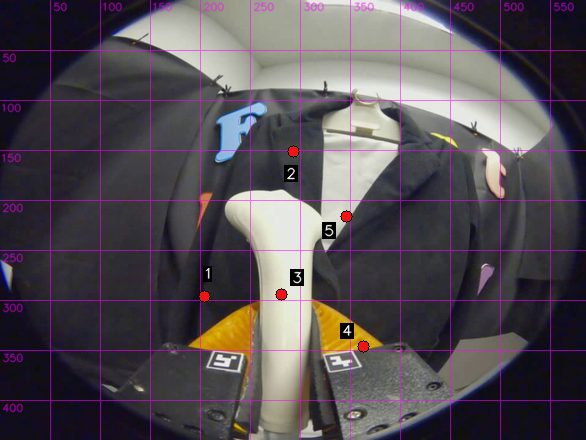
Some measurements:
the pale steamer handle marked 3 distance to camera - 106 mm
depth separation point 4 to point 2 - 183 mm
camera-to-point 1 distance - 247 mm
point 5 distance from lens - 242 mm
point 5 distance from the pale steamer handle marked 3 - 164 mm
